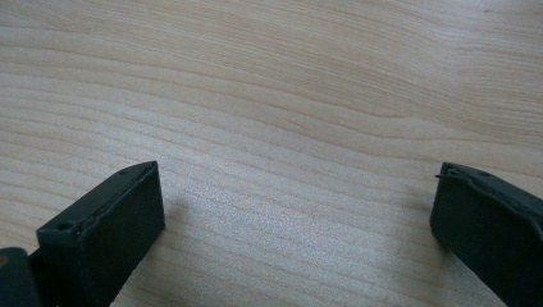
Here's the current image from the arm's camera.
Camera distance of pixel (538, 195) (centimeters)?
9.9
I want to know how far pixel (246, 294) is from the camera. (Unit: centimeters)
8.6
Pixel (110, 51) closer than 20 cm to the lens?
yes
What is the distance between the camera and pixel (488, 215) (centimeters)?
6.4
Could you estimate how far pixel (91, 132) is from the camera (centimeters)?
11.3
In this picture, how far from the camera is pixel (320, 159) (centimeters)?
10.7
